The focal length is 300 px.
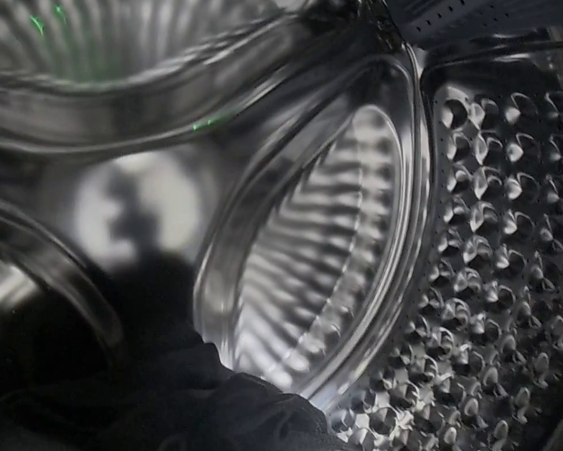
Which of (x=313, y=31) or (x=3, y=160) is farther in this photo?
(x=313, y=31)

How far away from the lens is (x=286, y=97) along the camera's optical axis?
193 millimetres

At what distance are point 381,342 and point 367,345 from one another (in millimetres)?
14

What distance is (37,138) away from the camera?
121 millimetres

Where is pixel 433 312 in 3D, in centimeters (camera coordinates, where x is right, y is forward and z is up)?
(14.3, 26.7, -7.3)

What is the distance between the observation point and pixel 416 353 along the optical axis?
261mm

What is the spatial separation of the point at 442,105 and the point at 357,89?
0.094 meters

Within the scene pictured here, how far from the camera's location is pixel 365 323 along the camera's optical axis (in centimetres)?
29.8

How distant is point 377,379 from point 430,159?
212 millimetres

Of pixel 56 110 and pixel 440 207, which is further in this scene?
pixel 440 207

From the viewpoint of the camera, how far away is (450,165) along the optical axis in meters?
0.267

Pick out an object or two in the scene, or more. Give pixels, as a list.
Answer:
- drum [540, 217]

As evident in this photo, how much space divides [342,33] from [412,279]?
0.721 ft

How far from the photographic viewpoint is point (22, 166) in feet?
0.394

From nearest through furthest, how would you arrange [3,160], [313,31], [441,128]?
[3,160] < [313,31] < [441,128]

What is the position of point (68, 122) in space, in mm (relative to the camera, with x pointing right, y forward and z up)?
(-104, 127, 58)

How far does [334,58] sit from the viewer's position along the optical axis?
0.703ft

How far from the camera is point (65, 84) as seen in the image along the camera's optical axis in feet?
0.408
